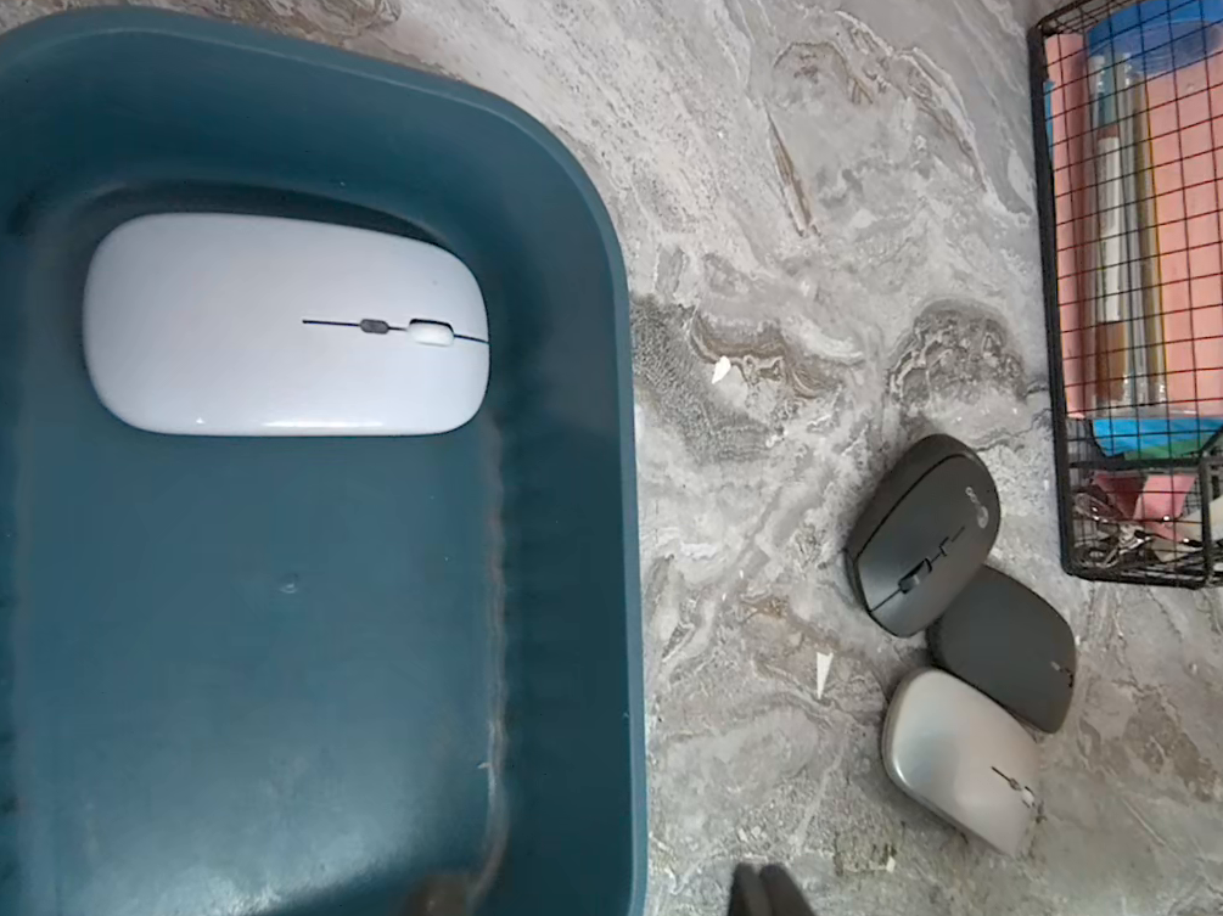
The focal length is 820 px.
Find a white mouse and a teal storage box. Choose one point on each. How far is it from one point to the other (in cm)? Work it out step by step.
White mouse: pixel (284, 327), depth: about 22.4 cm
Teal storage box: pixel (262, 646), depth: about 23.7 cm
Gap in the image plane: about 8.6 cm
Depth gap = 23.7 - 22.4 = 1.3 cm
Distance = sqrt(gap in the image plane^2 + depth gap^2) = sqrt(8.6^2 + 1.3^2) = 8.7 cm
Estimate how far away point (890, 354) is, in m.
0.393
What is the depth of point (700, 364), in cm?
33.3
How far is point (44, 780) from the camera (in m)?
0.208
